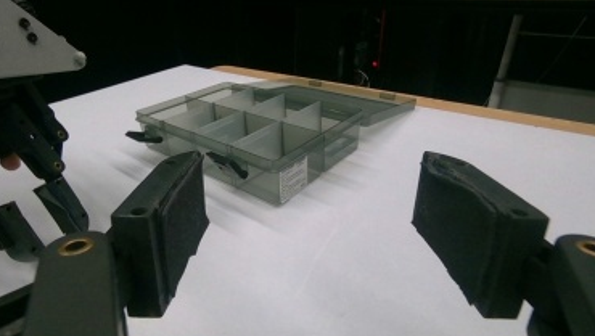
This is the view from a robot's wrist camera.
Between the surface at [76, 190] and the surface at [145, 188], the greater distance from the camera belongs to the surface at [76, 190].
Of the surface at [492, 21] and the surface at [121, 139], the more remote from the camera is the surface at [492, 21].
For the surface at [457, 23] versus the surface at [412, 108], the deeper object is the surface at [457, 23].
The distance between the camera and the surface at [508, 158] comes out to 331 mm.
